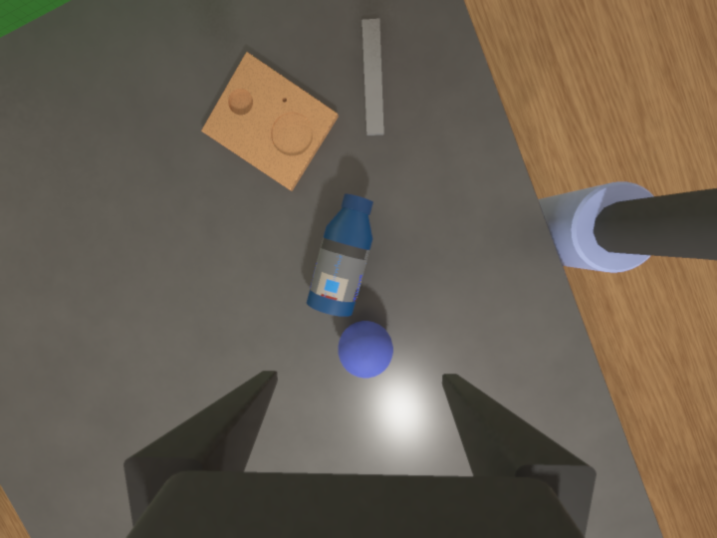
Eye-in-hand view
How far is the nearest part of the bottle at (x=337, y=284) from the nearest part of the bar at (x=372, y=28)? 6.7 centimetres.
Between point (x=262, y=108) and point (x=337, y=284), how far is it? 19.7 centimetres.
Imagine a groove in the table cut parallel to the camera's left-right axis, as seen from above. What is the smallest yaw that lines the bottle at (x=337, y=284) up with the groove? 75 deg.
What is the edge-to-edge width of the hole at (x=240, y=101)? 2.6 centimetres.
